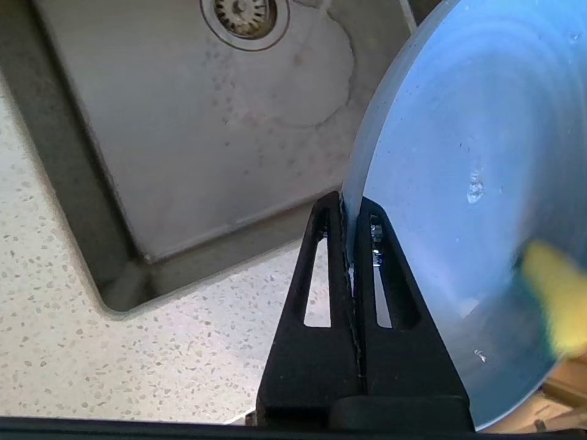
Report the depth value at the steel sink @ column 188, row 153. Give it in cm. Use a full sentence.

The range from the camera to the steel sink @ column 188, row 153 is 50.8 cm.

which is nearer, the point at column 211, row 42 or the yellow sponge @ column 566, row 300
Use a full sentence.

In the depth comparison of the point at column 211, row 42 and the yellow sponge @ column 566, row 300, the closer one is the yellow sponge @ column 566, row 300.

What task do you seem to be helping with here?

Washing a plate

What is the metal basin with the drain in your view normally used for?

It is normally used for washing things and draining away the water.

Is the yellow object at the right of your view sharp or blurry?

Blurry

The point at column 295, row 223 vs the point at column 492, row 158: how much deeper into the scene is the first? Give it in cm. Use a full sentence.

Subtracting the depth of the point at column 492, row 158 from that of the point at column 295, row 223 gives 32.9 cm.

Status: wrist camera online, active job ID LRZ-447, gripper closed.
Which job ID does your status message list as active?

The active job ID is LRZ-447.

